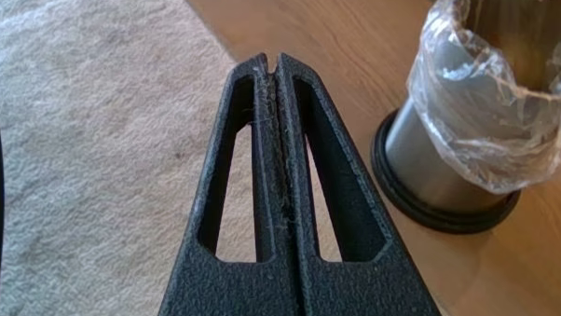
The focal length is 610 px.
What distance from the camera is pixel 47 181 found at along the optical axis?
34.64 inches

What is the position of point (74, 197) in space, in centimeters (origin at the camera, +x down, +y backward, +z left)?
(5.8, -87.2, 30.2)

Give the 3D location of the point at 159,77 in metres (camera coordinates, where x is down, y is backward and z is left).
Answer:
(-0.134, -1.014, 0.206)

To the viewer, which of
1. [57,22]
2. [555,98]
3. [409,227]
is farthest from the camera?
[57,22]

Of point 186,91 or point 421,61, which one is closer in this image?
point 421,61

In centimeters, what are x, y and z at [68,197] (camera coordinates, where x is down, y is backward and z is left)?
(5.8, -87.0, 31.0)

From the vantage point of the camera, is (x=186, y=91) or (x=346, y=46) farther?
(x=346, y=46)

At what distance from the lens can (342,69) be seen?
42.93 inches

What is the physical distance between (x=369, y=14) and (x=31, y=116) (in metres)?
0.649

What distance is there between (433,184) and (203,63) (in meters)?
0.428

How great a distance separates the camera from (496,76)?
0.678 meters

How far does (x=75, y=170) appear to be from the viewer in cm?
89.7

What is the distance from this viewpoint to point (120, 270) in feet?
2.712

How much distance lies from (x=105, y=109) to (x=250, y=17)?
335 millimetres

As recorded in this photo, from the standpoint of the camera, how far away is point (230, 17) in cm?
112.3

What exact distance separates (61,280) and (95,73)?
36.2 centimetres

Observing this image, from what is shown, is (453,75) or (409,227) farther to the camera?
(409,227)

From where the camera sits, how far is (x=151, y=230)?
86.4 cm

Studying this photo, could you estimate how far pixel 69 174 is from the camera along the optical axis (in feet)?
2.923

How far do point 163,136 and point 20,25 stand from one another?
352 millimetres

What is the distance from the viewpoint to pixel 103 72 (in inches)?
39.56

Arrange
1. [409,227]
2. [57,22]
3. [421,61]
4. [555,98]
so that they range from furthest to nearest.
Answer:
1. [57,22]
2. [409,227]
3. [421,61]
4. [555,98]

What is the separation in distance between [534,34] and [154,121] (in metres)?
0.561
